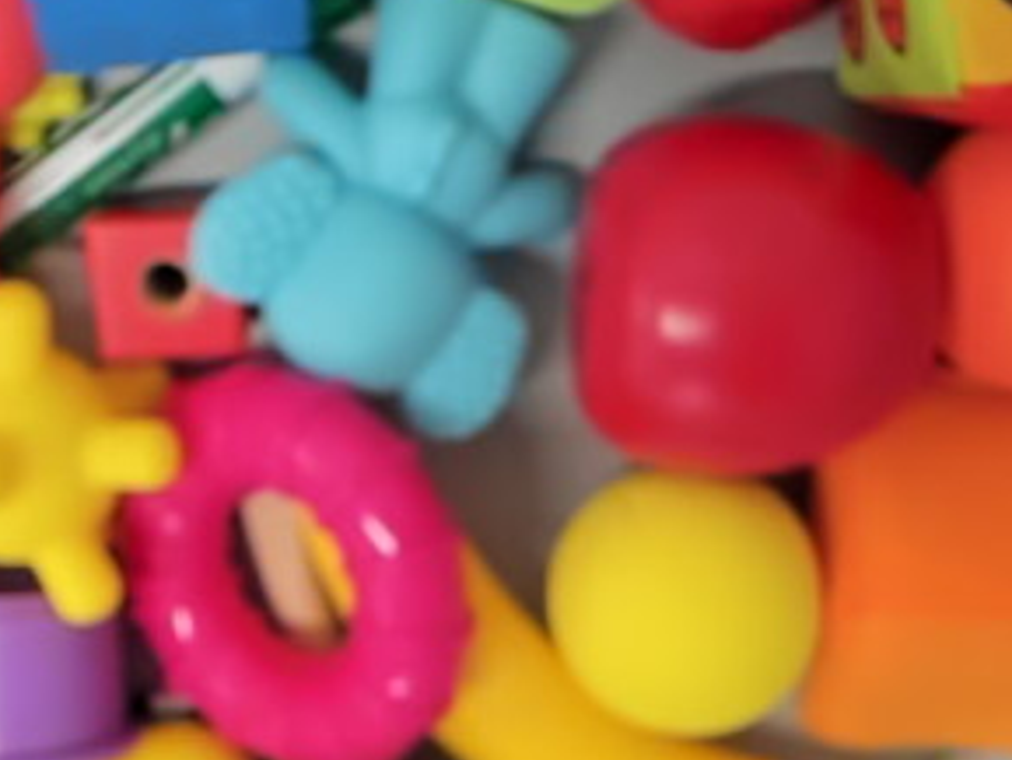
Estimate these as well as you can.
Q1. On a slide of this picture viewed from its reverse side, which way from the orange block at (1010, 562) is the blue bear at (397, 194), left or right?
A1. Right

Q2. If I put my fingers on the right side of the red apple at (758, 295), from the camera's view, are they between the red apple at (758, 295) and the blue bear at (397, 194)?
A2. No

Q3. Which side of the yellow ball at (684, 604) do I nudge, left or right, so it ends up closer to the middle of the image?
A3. Right

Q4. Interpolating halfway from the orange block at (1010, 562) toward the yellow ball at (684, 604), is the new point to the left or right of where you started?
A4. Left

